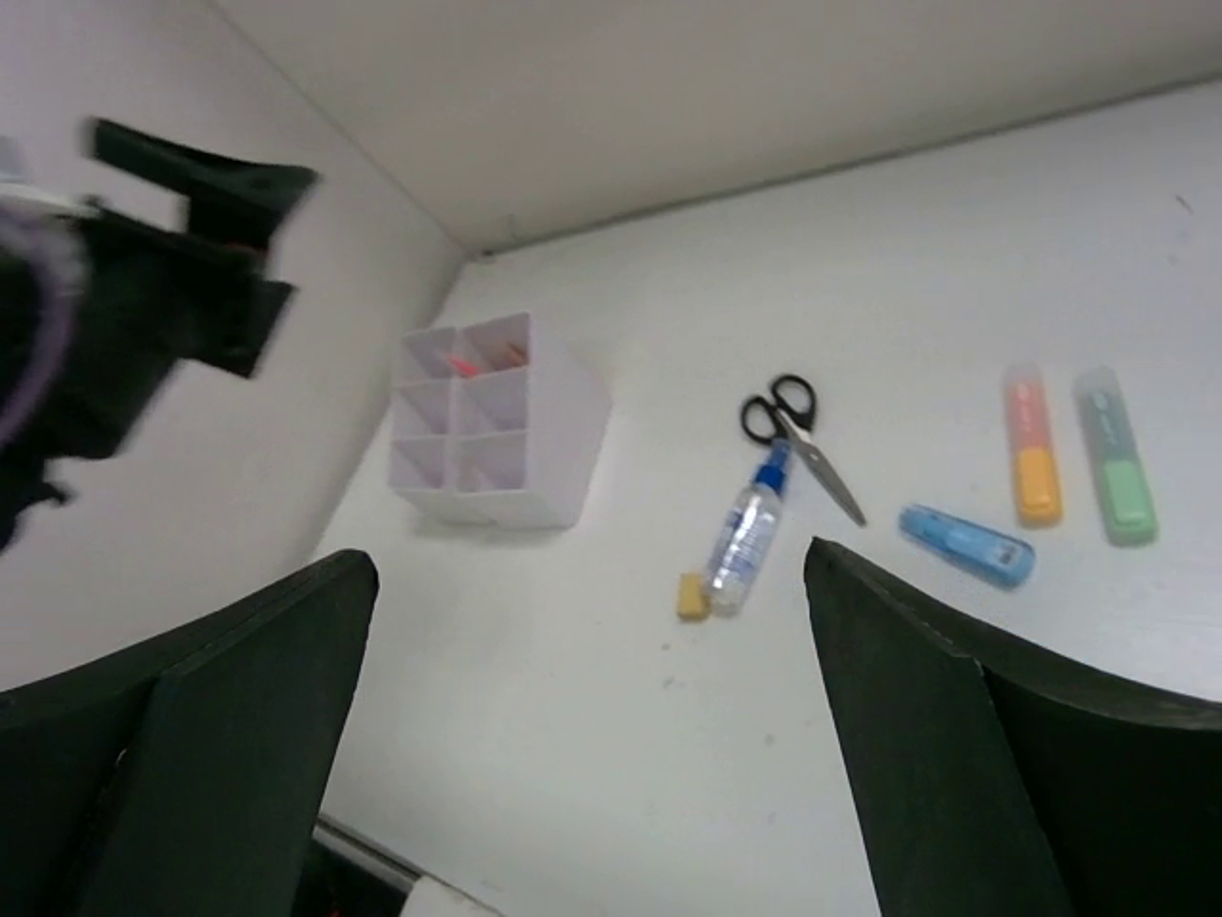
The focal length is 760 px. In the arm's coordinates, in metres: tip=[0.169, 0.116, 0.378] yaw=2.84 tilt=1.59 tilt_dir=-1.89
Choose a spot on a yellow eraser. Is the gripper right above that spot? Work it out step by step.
Yellow eraser: at (694, 606)
Where the gripper would land: (995, 896)
Offset right in the image: about -0.144 m
Offset up in the image: about 0.203 m
Image right, in the arm's axes = (cos(yaw), sin(yaw)) = (cos(2.84), sin(2.84)) = (-0.955, 0.297)
Image up, in the arm's axes = (-sin(yaw), cos(yaw)) = (-0.297, -0.955)
Move = offset right * image right + offset up * image up = -0.144 * (-0.955, 0.297) + 0.203 * (-0.297, -0.955) = (0.077, -0.237) m
New position = tip + move = (0.169, 0.116) + (0.077, -0.237) = (0.246, -0.121) m
Distance to move = sqrt(0.077^2 + (-0.237)^2) = 0.249 m
Lined up (within 0.02 m)? 0.249 >= 0.02, so no
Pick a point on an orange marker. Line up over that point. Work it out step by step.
Orange marker: at (1037, 486)
Where the gripper would land: (995, 896)
Offset right in the image: about 0.096 m
Offset up in the image: about 0.205 m
Image right, in the arm's axes = (cos(yaw), sin(yaw)) = (cos(2.84), sin(2.84)) = (-0.955, 0.297)
Image up, in the arm's axes = (-sin(yaw), cos(yaw)) = (-0.297, -0.955)
Move = offset right * image right + offset up * image up = 0.096 * (-0.955, 0.297) + 0.205 * (-0.297, -0.955) = (-0.153, -0.167) m
New position = tip + move = (0.169, 0.116) + (-0.153, -0.167) = (0.016, -0.051) m
Distance to move = sqrt((-0.153)^2 + (-0.167)^2) = 0.226 m
Already lined up (within 0.02 m)? 0.226 >= 0.02, so no
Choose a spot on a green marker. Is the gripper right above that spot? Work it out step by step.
Green marker: at (1121, 488)
Where the gripper would land: (995, 896)
Offset right in the image: about 0.136 m
Offset up in the image: about 0.187 m
Image right, in the arm's axes = (cos(yaw), sin(yaw)) = (cos(2.84), sin(2.84)) = (-0.955, 0.297)
Image up, in the arm's axes = (-sin(yaw), cos(yaw)) = (-0.297, -0.955)
Move = offset right * image right + offset up * image up = 0.136 * (-0.955, 0.297) + 0.187 * (-0.297, -0.955) = (-0.185, -0.138) m
New position = tip + move = (0.169, 0.116) + (-0.185, -0.138) = (-0.016, -0.022) m
Distance to move = sqrt((-0.185)^2 + (-0.138)^2) = 0.231 m
Lined up (within 0.02 m)? 0.231 >= 0.02, so no
